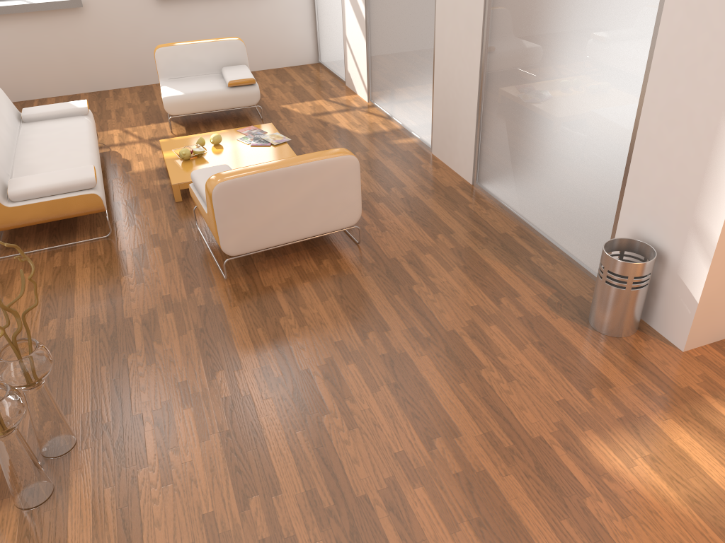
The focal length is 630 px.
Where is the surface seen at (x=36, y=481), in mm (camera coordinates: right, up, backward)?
(-1262, -813, -2431)

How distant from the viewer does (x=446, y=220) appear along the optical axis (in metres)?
4.36

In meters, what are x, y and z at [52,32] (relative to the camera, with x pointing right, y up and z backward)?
(-3.38, 2.61, -6.86)

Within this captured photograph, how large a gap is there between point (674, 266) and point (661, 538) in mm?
1331

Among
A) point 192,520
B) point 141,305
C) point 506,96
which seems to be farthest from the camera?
point 506,96

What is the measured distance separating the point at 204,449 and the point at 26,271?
208 cm

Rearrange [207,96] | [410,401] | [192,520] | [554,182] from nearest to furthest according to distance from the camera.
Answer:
[192,520] → [410,401] → [554,182] → [207,96]

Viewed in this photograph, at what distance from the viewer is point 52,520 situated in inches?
95.2

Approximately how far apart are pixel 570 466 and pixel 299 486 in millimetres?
1098

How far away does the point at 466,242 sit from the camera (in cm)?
409

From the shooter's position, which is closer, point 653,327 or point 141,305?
point 653,327

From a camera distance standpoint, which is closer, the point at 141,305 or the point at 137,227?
the point at 141,305

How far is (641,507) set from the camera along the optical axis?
7.80ft

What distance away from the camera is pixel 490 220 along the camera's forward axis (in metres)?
4.33

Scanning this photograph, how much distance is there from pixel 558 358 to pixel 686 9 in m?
1.66

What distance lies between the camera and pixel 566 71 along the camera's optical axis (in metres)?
3.52

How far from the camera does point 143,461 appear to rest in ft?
8.68

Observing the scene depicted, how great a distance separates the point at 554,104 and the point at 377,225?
1372 mm

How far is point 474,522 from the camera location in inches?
92.3

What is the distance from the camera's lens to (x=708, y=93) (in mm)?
2655

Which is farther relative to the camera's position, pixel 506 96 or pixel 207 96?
pixel 207 96

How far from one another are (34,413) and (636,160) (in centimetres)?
299

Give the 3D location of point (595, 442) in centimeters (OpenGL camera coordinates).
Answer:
(98, -72, -265)
